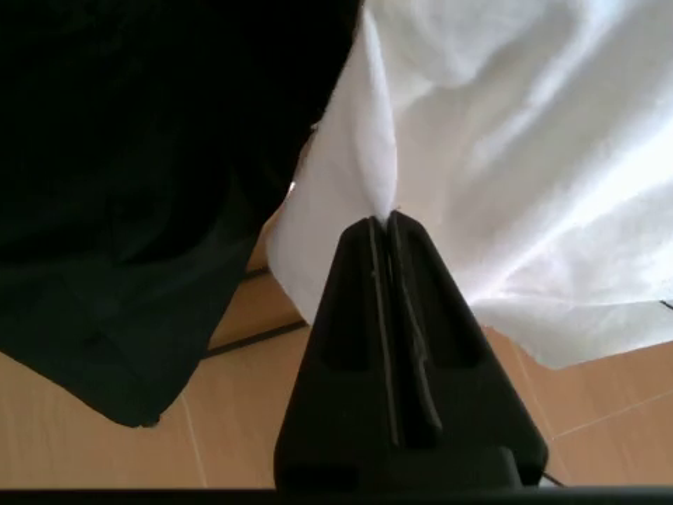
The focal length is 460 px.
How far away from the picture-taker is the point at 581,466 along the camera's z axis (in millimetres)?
1045

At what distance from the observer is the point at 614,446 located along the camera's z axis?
1.059m

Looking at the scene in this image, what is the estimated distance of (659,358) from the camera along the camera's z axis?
113.1 cm

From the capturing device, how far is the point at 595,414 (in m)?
1.086

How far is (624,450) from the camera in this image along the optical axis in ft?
3.464

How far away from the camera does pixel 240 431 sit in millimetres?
1089

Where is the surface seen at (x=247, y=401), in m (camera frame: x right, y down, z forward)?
(-0.216, 0.363, 1.111)

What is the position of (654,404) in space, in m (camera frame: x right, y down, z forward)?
(0.783, 0.376, 1.090)

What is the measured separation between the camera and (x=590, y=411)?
1087 mm

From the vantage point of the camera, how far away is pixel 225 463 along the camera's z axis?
106.5cm

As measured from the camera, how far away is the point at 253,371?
1.136 m

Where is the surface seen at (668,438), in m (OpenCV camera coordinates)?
(0.799, 0.448, 1.063)
